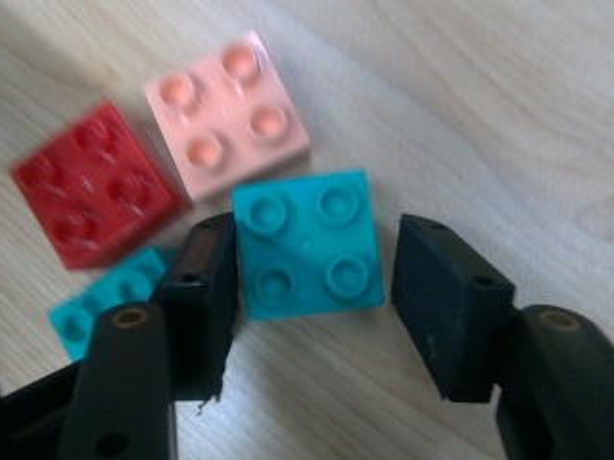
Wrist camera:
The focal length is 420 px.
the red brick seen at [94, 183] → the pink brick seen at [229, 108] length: 4cm.
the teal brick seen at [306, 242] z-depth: 9cm.
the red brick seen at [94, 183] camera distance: 10cm.
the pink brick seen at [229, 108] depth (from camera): 10cm.
